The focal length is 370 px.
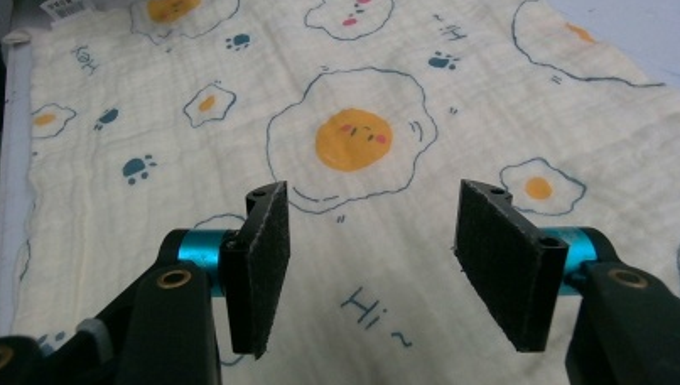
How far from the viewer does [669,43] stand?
177 millimetres

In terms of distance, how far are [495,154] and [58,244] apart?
18.9 cm

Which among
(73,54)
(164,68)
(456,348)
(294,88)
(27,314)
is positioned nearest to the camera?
(456,348)

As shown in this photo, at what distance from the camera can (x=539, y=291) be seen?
0.213 ft

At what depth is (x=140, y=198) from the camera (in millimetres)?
162

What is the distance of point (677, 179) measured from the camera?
0.452 ft

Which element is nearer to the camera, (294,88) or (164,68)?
(294,88)

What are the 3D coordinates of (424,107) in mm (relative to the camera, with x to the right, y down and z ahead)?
(39, -40, 172)

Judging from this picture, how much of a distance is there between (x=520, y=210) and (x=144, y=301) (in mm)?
127

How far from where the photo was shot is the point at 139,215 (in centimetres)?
15.7

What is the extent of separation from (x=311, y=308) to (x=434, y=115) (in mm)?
101

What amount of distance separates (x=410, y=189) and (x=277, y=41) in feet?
0.42

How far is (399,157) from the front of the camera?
15.8cm

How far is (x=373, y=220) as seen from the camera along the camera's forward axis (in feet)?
0.47

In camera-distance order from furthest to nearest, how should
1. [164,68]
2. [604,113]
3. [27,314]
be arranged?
1. [164,68]
2. [604,113]
3. [27,314]

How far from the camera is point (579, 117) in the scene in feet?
0.52

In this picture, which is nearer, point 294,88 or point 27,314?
point 27,314

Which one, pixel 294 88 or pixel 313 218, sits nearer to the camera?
pixel 313 218

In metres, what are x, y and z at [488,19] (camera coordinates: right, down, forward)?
(0.082, -0.095, 0.202)

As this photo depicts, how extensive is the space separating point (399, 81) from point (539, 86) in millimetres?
65

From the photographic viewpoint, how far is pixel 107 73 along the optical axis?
0.22m

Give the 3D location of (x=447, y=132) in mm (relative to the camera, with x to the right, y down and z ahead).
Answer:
(48, -26, 162)

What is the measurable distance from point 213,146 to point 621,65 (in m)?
0.20
